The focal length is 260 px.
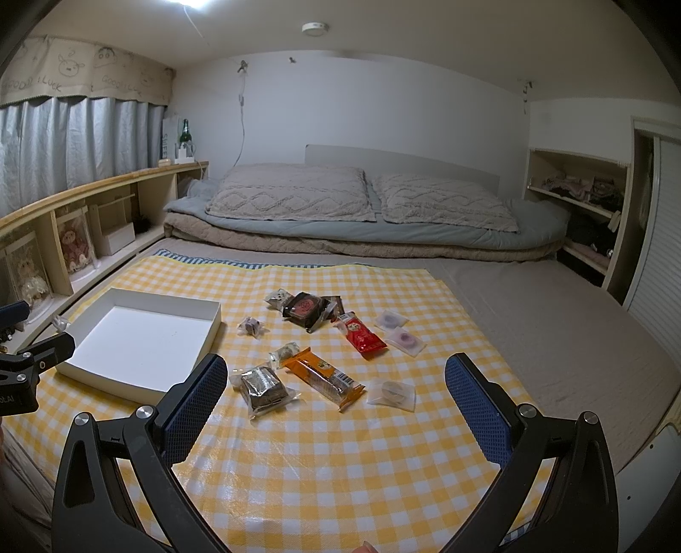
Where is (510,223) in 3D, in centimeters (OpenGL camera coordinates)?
(82.9, 26.3, -101.8)

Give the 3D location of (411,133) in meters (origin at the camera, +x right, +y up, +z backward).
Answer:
(0.408, 0.774, -1.208)

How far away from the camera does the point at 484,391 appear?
7.4 cm

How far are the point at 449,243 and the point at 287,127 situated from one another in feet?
3.203

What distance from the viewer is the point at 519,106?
3.477 feet

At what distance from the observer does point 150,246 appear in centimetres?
85.4

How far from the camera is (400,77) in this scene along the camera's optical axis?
3.472ft

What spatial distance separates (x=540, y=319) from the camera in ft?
1.951

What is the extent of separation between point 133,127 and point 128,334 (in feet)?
3.659

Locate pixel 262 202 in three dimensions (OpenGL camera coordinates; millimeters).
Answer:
(-290, 310, -1005)

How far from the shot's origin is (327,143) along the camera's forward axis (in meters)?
1.236

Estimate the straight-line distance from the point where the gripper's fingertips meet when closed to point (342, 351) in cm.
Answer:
36.7

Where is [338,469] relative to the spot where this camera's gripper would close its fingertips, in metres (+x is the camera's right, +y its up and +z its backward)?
(0.003, -0.199, -0.134)

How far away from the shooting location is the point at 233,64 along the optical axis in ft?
3.238

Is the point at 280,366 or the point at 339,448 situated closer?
the point at 339,448

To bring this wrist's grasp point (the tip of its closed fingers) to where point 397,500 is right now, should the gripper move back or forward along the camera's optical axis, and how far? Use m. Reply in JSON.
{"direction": "forward", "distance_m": 0.090}

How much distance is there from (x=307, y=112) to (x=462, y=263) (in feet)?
3.417

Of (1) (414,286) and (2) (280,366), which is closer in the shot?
(2) (280,366)

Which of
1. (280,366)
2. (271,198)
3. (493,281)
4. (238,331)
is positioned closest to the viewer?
(280,366)

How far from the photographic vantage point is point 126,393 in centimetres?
27.1

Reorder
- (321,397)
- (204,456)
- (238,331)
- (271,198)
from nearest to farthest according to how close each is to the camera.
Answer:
(204,456) < (321,397) < (238,331) < (271,198)

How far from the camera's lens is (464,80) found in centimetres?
103.0

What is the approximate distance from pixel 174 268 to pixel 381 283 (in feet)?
2.060

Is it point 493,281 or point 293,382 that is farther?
point 493,281

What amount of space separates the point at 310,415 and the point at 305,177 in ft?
3.301

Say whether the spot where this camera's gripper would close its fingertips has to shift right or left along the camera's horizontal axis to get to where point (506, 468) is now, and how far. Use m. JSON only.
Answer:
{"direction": "right", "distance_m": 0.043}

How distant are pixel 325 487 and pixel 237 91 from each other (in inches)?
62.42
